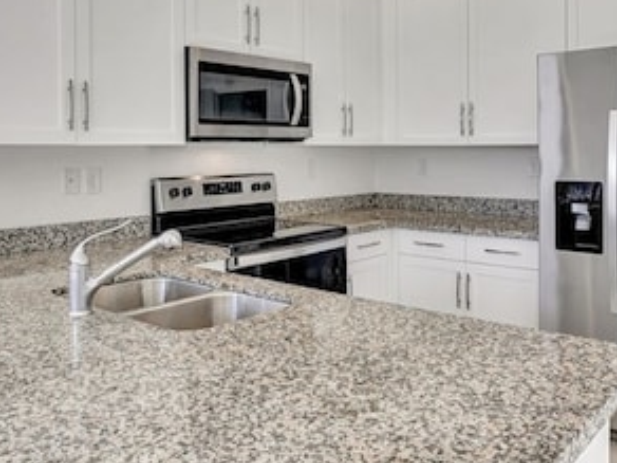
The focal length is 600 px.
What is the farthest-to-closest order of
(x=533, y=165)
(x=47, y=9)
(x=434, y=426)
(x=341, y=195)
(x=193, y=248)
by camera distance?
(x=341, y=195) > (x=533, y=165) > (x=193, y=248) > (x=47, y=9) > (x=434, y=426)

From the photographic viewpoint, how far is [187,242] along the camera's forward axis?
2910 mm

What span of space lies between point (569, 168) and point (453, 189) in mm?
1331

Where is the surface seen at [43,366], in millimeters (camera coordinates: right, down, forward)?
(-476, 240, 1281)

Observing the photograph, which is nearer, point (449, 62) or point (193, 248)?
point (193, 248)

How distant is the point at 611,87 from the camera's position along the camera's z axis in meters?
2.27

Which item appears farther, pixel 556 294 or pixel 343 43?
pixel 343 43

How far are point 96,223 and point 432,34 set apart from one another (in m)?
2.05

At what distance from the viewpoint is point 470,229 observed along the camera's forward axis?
3096 millimetres

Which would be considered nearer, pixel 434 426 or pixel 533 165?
pixel 434 426

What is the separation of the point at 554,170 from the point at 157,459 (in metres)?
2.13

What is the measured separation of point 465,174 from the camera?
12.1 ft

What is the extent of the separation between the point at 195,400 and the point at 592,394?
0.66 metres

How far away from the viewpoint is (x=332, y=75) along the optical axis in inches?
134

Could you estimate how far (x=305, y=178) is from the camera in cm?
376

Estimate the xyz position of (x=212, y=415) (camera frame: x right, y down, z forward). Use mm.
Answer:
(-134, 272, 1005)

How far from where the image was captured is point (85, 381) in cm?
119

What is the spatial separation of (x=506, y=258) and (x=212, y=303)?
5.52ft

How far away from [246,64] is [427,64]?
115 centimetres

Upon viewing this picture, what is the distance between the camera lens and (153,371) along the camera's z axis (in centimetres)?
122

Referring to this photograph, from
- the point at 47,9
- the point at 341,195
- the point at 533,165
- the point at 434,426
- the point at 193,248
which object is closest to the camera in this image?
the point at 434,426

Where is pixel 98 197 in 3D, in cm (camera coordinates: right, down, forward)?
(-90, -17, 290)

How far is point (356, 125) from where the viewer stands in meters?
3.57
